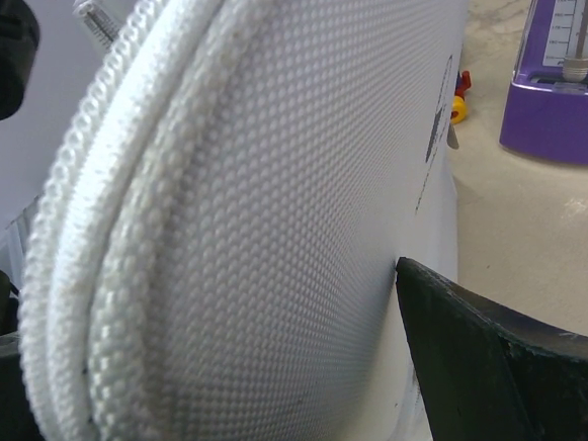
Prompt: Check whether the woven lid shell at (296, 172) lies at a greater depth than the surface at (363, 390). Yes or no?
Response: No.

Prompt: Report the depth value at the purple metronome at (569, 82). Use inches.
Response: 10.8 inches from the camera.

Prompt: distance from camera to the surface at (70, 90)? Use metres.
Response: Estimated at 0.618 metres.

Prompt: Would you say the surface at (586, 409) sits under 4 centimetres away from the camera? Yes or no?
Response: No.

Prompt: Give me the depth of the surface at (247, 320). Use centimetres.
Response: Around 6.4 centimetres.

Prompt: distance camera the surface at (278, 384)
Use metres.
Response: The surface at (278, 384) sits about 0.075 metres away.

